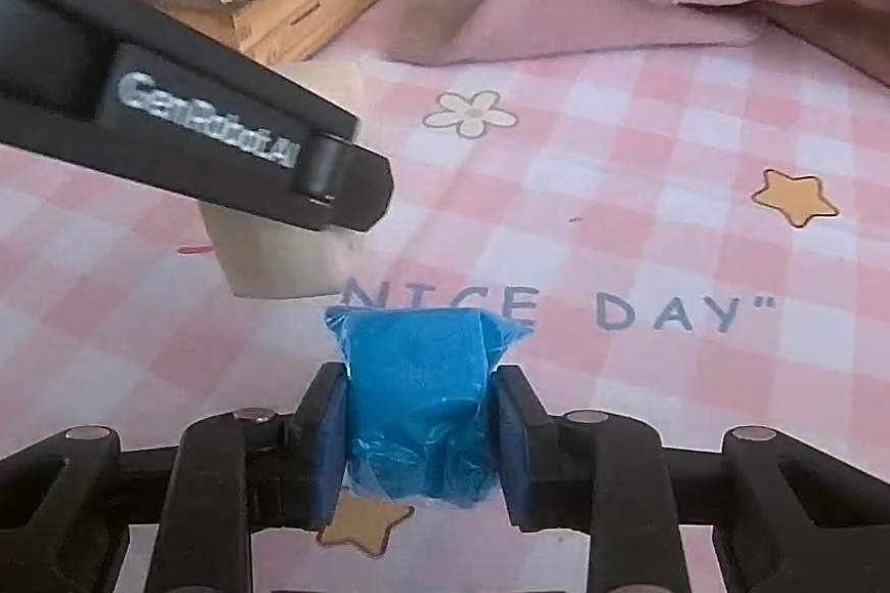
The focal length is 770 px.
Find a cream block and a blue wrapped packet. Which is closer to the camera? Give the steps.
Cream block: pixel (284, 263), depth ≈ 17.0 cm
Blue wrapped packet: pixel (419, 407), depth ≈ 12.6 cm
Depths: 12.6 < 17.0
Answer: blue wrapped packet
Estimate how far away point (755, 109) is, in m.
0.325
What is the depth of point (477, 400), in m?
0.127
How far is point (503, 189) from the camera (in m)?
0.293
